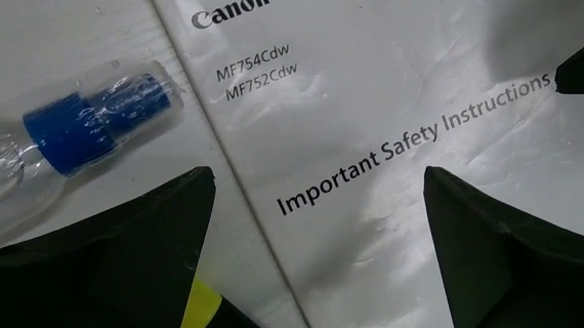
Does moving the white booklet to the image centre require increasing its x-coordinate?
No
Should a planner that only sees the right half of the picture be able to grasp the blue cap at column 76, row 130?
No
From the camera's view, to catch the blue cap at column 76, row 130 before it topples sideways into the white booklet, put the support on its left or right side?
Right
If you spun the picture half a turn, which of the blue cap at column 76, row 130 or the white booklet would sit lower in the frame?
The white booklet
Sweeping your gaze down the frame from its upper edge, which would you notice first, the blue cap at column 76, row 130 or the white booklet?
The white booklet
